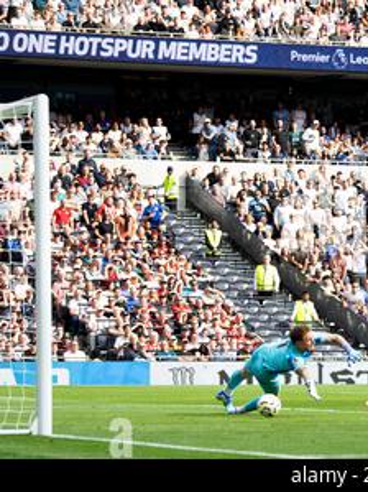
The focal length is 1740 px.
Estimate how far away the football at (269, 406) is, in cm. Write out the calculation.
Edge pixels: (257, 405), (281, 405)
True size ~ 29.4 cm
Size in pixels = 281 - 257 = 24 px
Depth = focal length * true size / size in pixels = 1740 * 29.4 / 24 = 2131.5 cm
